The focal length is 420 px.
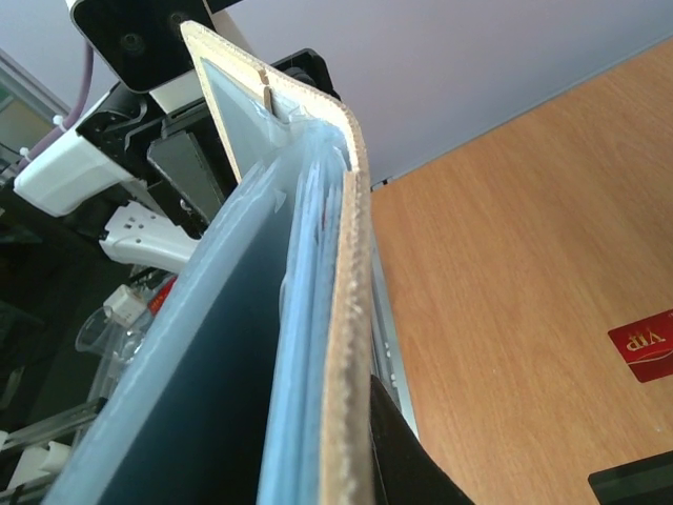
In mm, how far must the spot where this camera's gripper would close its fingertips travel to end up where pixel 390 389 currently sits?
412

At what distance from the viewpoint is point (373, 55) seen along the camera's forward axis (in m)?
0.613

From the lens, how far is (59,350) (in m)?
2.865

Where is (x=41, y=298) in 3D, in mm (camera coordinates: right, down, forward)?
(-2573, 430, 3606)

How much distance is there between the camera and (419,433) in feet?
1.416

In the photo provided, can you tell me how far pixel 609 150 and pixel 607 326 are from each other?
0.790 ft

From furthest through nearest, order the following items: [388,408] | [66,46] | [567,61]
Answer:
1. [567,61]
2. [66,46]
3. [388,408]

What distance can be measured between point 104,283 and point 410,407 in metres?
3.227

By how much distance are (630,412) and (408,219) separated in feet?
1.182

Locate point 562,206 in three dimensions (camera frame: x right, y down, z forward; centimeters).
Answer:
(27.8, -5.2, 49.9)

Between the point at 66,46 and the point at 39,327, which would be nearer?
the point at 66,46

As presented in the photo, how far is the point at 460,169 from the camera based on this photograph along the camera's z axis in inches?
24.75

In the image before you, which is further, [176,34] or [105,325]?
[105,325]

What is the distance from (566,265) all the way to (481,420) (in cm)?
19.3

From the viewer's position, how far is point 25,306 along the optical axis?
143.54 inches

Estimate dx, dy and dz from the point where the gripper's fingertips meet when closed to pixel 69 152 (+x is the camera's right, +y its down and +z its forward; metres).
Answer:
(-0.223, -0.116, 0.250)

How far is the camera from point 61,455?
72.1 cm

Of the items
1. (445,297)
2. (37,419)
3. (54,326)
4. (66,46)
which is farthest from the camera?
(54,326)

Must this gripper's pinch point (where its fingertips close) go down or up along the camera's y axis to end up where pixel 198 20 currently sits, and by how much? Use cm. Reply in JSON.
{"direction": "up", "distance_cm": 12.1}

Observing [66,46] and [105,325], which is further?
[105,325]

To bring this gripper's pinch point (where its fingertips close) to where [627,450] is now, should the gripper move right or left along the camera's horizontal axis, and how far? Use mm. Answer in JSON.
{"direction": "right", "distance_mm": 240}

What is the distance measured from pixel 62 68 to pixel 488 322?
67.4cm

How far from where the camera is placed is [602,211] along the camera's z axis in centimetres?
46.7

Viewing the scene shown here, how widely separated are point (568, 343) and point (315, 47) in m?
0.504

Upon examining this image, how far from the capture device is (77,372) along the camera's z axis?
100.76 inches

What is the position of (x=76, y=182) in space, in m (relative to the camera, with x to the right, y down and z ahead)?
(-0.240, -0.062, 0.382)

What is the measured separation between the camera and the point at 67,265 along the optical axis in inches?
147.54
